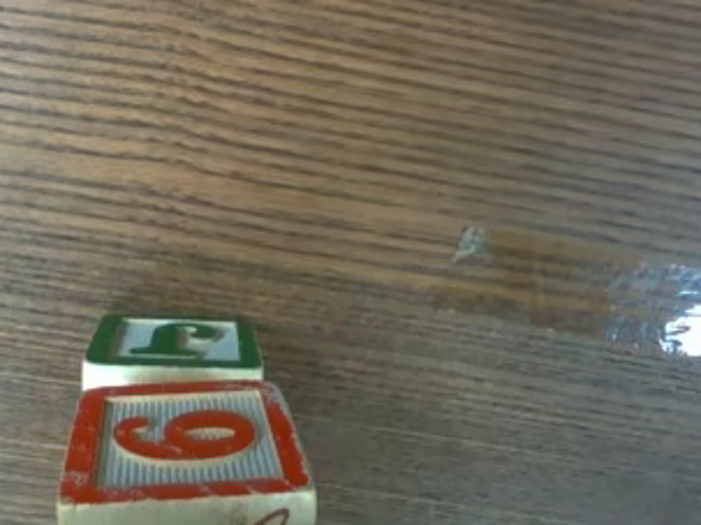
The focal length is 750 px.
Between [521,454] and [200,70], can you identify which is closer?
[200,70]

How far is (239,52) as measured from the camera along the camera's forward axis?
5.49 inches

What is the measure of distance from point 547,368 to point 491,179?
42 mm

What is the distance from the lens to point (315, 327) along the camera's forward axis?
0.153 metres

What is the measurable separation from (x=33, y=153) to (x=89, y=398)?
0.184ft

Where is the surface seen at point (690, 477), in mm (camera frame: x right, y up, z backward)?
(72, -47, -177)

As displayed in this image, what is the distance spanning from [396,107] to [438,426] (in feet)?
0.218

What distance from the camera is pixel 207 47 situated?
138mm

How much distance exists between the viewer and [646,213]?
162 mm

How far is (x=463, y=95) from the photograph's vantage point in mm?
150

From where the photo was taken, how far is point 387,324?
15.6 cm

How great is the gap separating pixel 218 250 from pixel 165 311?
0.053 ft

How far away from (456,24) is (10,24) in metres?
0.082

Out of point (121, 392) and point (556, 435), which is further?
point (556, 435)

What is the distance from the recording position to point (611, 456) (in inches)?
6.79

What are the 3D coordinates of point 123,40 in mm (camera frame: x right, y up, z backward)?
(-42, 41, -135)

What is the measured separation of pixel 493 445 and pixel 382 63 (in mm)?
82

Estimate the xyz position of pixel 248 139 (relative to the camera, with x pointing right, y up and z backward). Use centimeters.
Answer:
(-2.0, 2.3, -14.3)

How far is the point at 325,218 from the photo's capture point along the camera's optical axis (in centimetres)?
14.9

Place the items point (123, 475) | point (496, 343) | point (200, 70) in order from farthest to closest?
point (496, 343) > point (200, 70) > point (123, 475)

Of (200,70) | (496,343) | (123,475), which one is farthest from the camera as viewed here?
(496,343)

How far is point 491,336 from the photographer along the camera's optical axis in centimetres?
16.1
